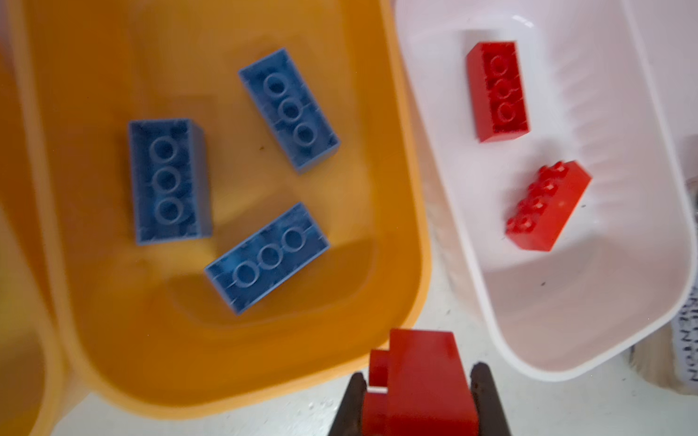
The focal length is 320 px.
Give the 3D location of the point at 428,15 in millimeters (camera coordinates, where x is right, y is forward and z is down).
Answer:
(56, 213, -132)

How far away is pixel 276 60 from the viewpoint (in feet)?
0.647

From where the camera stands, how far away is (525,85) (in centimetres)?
24.0

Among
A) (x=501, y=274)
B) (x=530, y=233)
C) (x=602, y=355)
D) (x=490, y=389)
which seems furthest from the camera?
(x=501, y=274)

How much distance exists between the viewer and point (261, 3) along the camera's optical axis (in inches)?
8.59

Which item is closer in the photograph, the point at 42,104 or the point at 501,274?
the point at 42,104

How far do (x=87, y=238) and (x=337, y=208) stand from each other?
127 mm

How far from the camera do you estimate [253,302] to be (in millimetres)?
189

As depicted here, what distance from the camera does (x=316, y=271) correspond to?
215mm

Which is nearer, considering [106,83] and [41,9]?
[41,9]

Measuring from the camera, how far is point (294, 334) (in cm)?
19.8

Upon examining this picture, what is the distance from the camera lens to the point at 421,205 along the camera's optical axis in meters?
0.161

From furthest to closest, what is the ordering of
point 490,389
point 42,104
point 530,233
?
point 530,233
point 42,104
point 490,389

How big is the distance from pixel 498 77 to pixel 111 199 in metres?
0.248

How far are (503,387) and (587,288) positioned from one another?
99 mm

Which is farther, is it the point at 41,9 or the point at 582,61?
the point at 582,61

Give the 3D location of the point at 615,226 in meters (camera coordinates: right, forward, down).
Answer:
(0.213, 0.228, 0.006)

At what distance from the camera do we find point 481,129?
223 mm

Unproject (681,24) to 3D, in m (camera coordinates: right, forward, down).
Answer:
(0.321, 0.265, -0.175)

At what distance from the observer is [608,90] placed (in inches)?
8.10

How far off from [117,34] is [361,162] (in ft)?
0.519

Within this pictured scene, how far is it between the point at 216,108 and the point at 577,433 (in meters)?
0.355

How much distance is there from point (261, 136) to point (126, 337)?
0.124m
